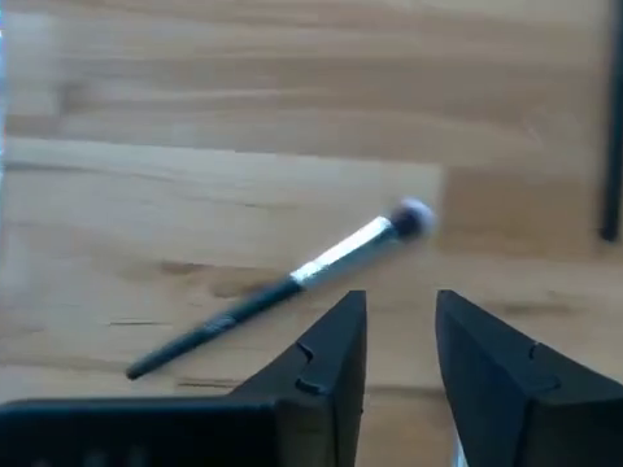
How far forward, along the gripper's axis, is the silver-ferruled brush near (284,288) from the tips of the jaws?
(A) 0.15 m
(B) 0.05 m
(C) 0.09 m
B
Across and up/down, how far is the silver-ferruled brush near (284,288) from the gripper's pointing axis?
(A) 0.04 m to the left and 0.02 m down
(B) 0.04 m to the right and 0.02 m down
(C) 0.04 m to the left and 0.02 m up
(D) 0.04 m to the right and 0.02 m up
A
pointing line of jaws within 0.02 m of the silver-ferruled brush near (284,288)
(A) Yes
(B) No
B
